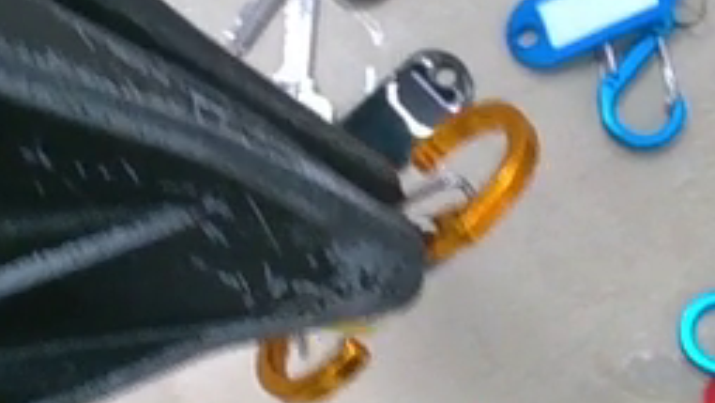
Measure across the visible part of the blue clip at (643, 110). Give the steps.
Physical size ~ 2.7 cm
Endpoints: (629, 50), (652, 146)
Size in pixels = sqrt((652 - 629)**2 + (146 - 50)**2) = 99 px
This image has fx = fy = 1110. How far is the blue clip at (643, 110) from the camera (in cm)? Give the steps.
Distance from the camera = focal length * physical size / size in pixels = 1110 * 2.7 / 99 = 30.3 cm
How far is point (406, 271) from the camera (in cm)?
14.3
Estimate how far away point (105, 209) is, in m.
0.124
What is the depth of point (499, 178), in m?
0.144
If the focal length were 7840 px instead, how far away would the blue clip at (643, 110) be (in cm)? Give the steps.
Distance from the camera = focal length * physical size / size in pixels = 7840 * 2.7 / 99 = 213.8 cm
